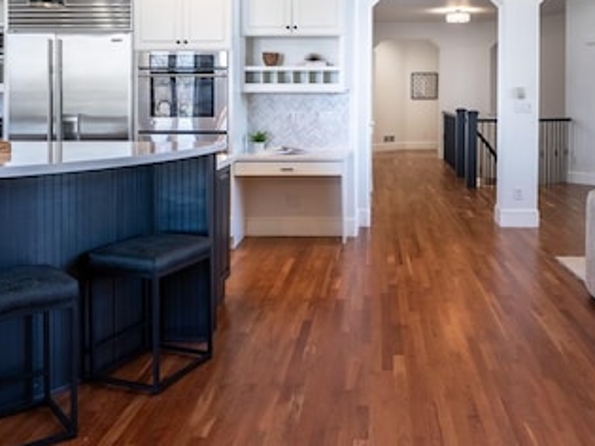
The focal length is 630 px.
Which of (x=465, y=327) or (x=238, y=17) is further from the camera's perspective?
(x=238, y=17)

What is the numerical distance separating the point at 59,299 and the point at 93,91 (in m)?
3.49

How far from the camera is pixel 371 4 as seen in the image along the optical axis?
6.20m

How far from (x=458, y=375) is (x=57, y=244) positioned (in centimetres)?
188

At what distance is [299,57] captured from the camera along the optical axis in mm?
5859

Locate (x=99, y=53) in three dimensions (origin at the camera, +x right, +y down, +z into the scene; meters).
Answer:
(-1.66, -1.45, 5.48)

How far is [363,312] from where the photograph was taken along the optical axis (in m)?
3.87

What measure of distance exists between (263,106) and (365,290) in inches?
97.0

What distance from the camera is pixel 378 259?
17.0 ft

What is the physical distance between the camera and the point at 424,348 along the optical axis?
128 inches

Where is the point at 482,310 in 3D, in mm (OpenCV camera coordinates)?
(1145, 536, 3821)

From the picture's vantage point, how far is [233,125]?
18.2 feet

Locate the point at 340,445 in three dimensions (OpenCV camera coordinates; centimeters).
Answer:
(17, 81, 241)

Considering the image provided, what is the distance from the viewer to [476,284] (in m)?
4.39

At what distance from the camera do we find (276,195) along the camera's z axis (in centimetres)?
611

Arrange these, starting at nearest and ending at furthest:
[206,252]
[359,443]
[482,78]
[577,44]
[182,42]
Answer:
1. [359,443]
2. [206,252]
3. [182,42]
4. [577,44]
5. [482,78]

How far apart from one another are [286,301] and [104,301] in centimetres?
129

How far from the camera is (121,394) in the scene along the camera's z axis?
294cm

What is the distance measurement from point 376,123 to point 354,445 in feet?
43.6

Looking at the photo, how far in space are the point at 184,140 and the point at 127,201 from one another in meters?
2.20

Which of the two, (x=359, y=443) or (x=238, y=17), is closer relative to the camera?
(x=359, y=443)

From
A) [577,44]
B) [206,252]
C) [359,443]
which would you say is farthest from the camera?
[577,44]

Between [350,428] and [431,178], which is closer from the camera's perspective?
[350,428]
